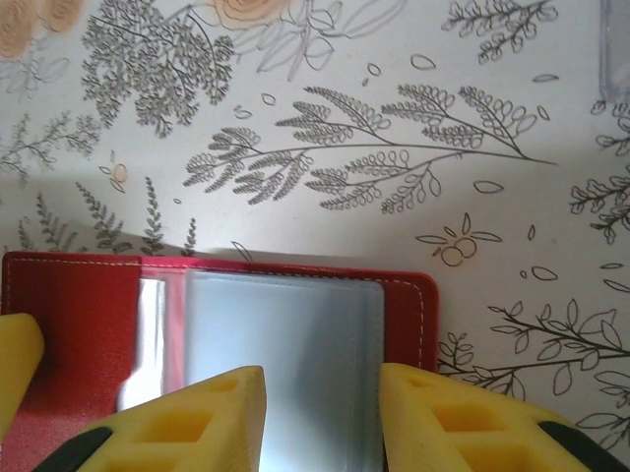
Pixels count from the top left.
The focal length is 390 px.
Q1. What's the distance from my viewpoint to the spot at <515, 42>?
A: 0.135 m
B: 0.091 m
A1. B

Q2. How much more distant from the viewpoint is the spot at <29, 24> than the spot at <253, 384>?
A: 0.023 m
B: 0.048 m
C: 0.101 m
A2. C

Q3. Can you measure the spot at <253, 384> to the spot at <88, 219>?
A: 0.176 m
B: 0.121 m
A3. B

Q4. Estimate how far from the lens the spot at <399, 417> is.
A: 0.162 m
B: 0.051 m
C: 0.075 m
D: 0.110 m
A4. C

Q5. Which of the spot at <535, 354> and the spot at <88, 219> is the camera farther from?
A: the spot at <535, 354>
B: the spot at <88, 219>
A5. B

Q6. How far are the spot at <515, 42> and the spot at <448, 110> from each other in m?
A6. 0.021 m

